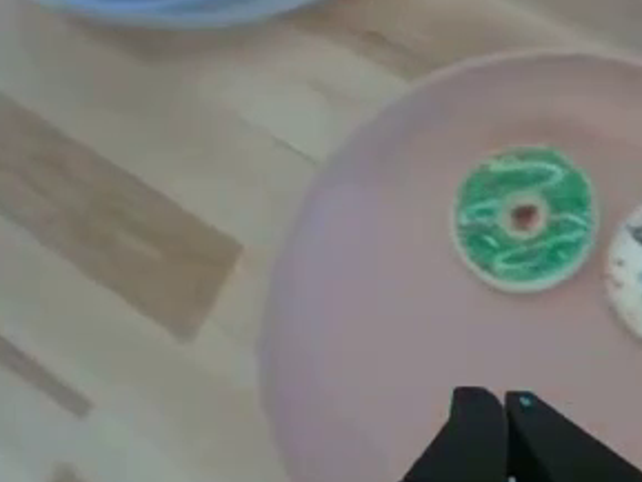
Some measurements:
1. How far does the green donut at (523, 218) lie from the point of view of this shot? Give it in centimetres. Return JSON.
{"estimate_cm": 23.4}
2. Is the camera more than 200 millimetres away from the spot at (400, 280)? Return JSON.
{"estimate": true}
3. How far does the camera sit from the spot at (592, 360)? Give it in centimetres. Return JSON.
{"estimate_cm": 23.3}
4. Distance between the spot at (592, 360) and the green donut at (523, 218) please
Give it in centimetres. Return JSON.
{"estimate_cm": 5.4}
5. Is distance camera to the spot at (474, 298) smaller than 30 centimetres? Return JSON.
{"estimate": true}
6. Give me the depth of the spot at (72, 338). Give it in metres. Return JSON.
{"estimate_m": 0.324}
